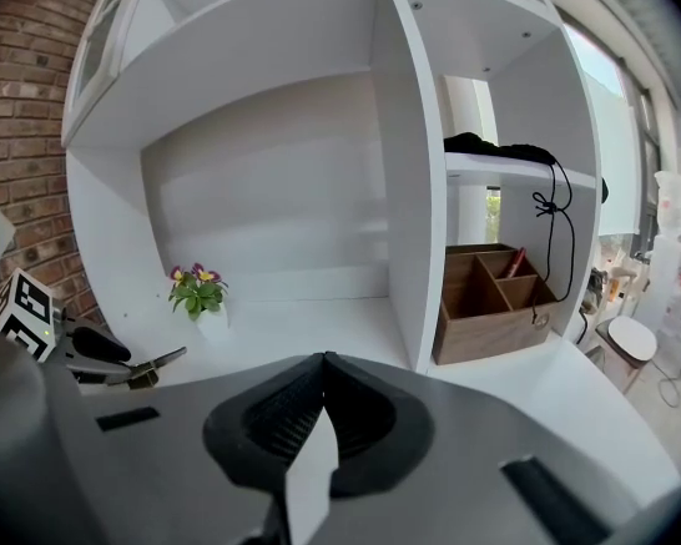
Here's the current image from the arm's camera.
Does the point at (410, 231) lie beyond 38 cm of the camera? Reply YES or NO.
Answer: NO
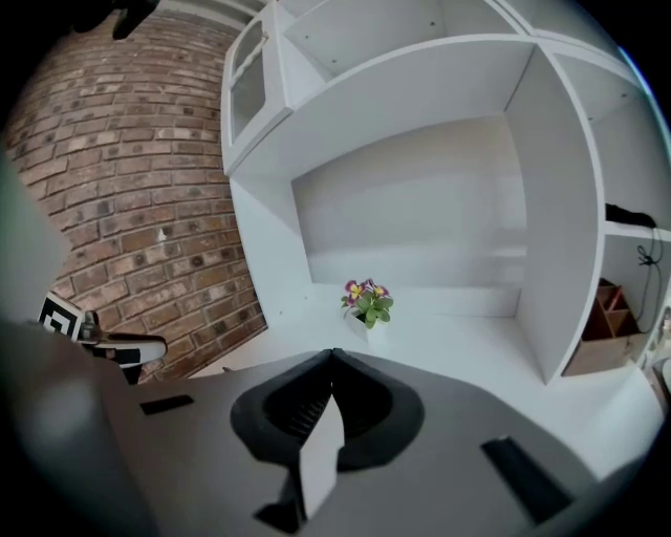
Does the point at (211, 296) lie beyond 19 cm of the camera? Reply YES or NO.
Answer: YES
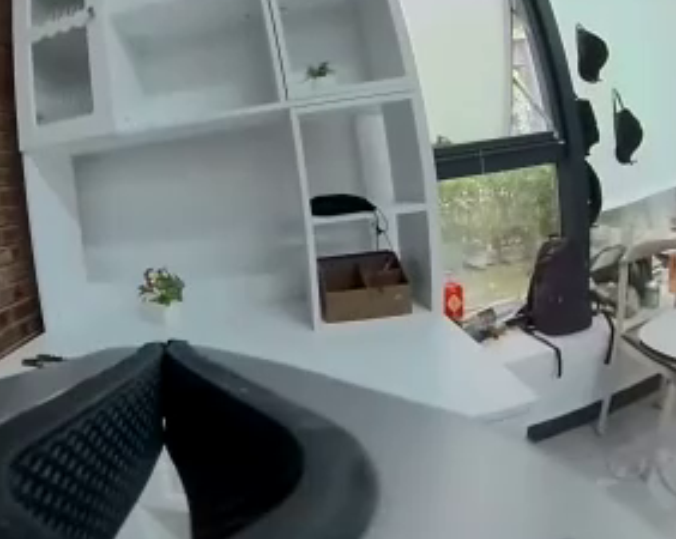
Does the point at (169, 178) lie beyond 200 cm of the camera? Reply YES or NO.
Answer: NO
